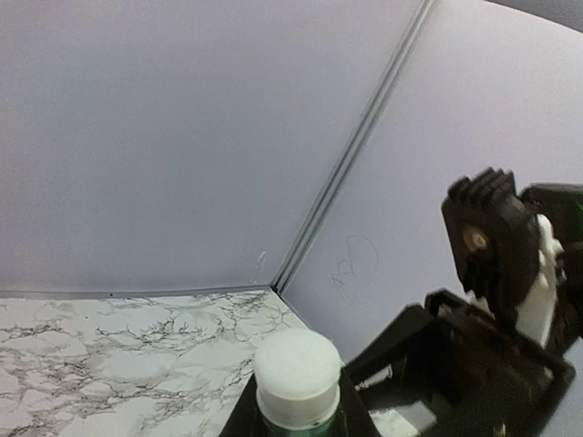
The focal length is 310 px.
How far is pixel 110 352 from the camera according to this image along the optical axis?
1.245 feet

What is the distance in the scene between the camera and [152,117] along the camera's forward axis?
1.354 feet

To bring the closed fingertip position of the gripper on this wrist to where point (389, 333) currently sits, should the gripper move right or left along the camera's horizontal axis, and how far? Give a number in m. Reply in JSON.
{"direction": "right", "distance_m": 0.047}

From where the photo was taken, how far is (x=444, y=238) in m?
0.597

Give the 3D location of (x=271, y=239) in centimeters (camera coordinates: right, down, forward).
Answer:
(-6.2, 3.7, 75.0)

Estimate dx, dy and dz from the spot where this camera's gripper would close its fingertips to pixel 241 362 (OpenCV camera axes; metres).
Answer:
(-0.100, 0.193, 0.414)

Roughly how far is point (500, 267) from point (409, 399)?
0.359ft

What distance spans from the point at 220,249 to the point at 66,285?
33.1 centimetres

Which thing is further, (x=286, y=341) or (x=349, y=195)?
(x=349, y=195)

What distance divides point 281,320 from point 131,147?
48.6 cm

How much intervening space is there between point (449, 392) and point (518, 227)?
0.108 metres

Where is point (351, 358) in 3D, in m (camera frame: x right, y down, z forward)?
(0.132, 0.328, 0.700)

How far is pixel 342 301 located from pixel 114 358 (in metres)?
0.531

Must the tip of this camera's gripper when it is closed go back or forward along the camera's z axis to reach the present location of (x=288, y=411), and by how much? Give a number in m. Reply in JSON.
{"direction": "back", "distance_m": 0.038}

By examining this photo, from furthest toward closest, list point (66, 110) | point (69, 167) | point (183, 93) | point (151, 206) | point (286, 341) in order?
point (151, 206), point (183, 93), point (69, 167), point (66, 110), point (286, 341)

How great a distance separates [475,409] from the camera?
0.094 m

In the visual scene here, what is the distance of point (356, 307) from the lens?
2.343 feet

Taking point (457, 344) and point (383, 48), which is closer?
point (457, 344)

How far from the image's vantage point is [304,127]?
2.059ft

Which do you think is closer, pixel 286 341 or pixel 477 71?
pixel 286 341

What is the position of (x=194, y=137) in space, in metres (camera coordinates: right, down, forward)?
(-0.171, -0.146, 0.479)

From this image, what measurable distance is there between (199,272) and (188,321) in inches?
5.21

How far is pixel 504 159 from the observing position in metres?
0.523

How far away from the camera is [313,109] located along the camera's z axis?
619 mm

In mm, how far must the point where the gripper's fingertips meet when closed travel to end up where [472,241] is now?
83

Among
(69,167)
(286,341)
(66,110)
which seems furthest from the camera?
(69,167)

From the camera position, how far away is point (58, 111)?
1.015 ft
